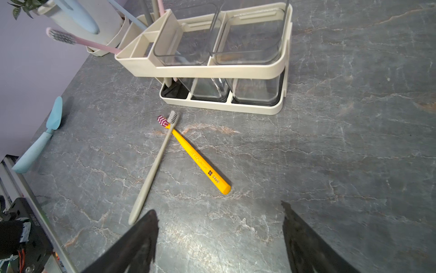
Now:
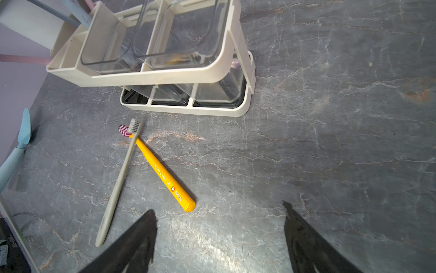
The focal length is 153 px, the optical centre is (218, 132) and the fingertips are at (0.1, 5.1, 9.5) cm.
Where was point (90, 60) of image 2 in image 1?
[159, 53]
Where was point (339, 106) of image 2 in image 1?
[362, 111]
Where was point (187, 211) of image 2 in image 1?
[223, 193]
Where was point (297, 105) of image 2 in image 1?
[325, 108]
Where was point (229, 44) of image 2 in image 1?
[287, 50]
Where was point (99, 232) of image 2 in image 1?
[132, 211]
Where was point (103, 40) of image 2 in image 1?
[168, 40]
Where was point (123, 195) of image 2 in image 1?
[157, 178]
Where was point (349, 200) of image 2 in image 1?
[373, 187]
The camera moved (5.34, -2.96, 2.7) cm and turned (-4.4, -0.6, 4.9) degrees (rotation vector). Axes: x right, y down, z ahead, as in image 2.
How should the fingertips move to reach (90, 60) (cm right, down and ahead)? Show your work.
Match in image 1: (159, 53)
Lens distortion: small
Without the rotation = (159, 53) rotated by (4.4, 0.6, -4.9) degrees = (151, 43)
Parallax in x = 151 - 90 = 61 px
Pixels from centre = 151 - 218 = -67 px
Depth = (focal length * move right - pixels from centre * move ahead) / parallax = (153 * 5.34 - (-67) * 2.7) / 61 = (817.02 - (-180.9)) / 61 = 997.92 / 61 = 16.4 cm
Right of the camera ~ -13.8 cm
Down from the camera ~ -7.3 cm
From the fingertips = (right, down, depth) - fingertips = (-13.8, -7.3, 16.4) - (0.1, 5.1, 9.5) = (-13.9, -12.4, 6.9) cm
Between the fingers? no
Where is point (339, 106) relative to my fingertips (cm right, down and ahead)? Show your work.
Match in image 1: (362, 111)
Lens distortion: small
Without the rotation = (362, 111) rotated by (4.4, 0.6, -4.9) degrees = (365, 86)
Parallax in x = 365 - 339 = 26 px
Pixels from centre = 365 - 218 = 147 px
Depth = (focal length * move right - pixels from centre * move ahead) / parallax = (153 * 5.34 - 147 * 2.7) / 26 = (817.02 - 396.9) / 26 = 420.12 / 26 = 16.2 cm
Right of the camera ~ 12.8 cm
Down from the camera ~ -2.5 cm
From the fingertips = (right, down, depth) - fingertips = (12.8, -2.5, 16.2) - (0.1, 5.1, 9.5) = (12.7, -7.6, 6.7) cm
Between the fingers? no
